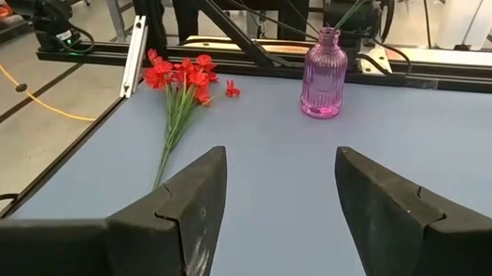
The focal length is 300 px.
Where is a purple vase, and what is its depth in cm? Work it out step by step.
Position in the image: (322, 75)
Opposite edges: (319, 119), (330, 26)
Span in the image = √((330 - 319)² + (119 - 26)²) = 94 px
Physical span ≈ 13.6 cm
Distance = focal length × physical span / span in the image = 300 × 13.6 / 94 = 43.4 cm
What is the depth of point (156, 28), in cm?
56.4
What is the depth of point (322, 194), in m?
0.344
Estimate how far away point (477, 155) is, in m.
0.387
